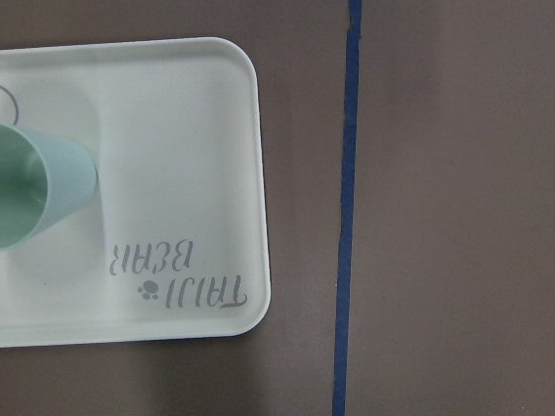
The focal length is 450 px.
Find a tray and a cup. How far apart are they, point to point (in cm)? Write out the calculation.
Tray: pixel (175, 143), depth ≈ 34.0 cm
Cup: pixel (27, 197), depth ≈ 33.7 cm
Offset in the image plane ≈ 11.7 cm
Depth offset = 34.0 - 33.7 = 0.3 cm
Total distance = √(offset in the image plane² + depth offset²) = √(11.7² + 0.3²) = 11.7 cm
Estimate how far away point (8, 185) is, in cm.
32.3
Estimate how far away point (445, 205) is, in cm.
34.7
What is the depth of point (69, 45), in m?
0.336
